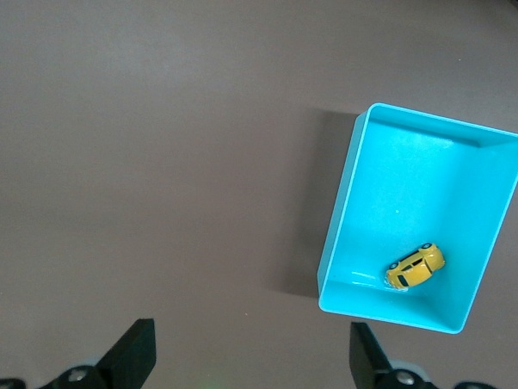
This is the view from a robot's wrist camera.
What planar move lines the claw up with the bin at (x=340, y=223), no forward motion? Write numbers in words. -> right: ten centimetres; up: zero centimetres
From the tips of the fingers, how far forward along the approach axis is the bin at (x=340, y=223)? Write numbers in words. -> thirty-one centimetres
